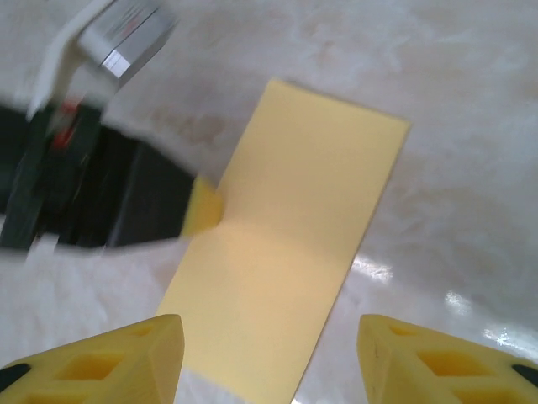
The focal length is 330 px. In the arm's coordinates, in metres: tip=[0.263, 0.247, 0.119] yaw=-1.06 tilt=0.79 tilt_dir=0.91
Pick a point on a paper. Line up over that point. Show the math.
Paper: pixel (256, 284)
Going straight down, the gripper lands at: (339, 311)
Error right in the picture ≈ -0.052 m
Error up in the picture ≈ 0.017 m
Picture right, in the arm's axes = (cos(yaw), sin(yaw)) = (cos(-1.06), sin(-1.06)) = (0.489, -0.872)
Picture up, in the arm's axes = (-sin(yaw), cos(yaw)) = (0.872, 0.489)
Move = error right * picture right + error up * picture up = -0.052 * (0.489, -0.872) + 0.017 * (0.872, 0.489) = (-0.011, 0.054) m
New position = tip + move = (0.263, 0.247) + (-0.011, 0.054) = (0.252, 0.301) m
Length of the move = sqrt((-0.011)^2 + 0.054^2) = 0.055 m
Lined up before the move (within 0.02 m)? 0.055 >= 0.02, so no
